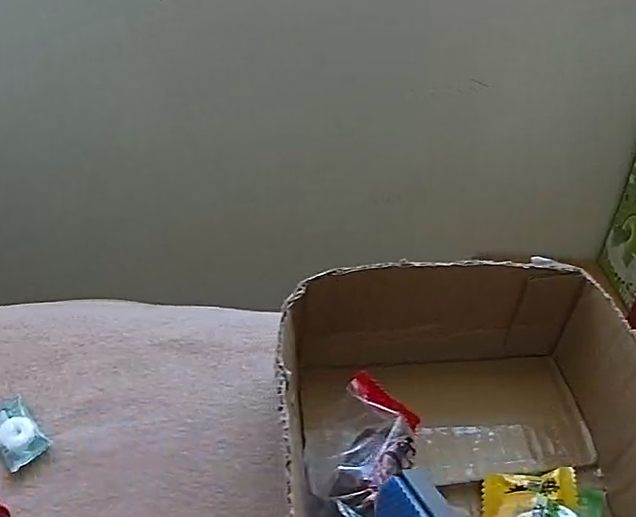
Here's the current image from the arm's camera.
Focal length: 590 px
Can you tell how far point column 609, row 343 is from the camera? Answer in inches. ~10.9 in.
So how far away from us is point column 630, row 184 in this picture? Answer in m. ~0.768 m.
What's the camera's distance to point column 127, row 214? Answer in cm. ~73.5 cm.
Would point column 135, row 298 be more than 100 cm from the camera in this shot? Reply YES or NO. NO.
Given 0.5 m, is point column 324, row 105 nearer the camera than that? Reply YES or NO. NO.
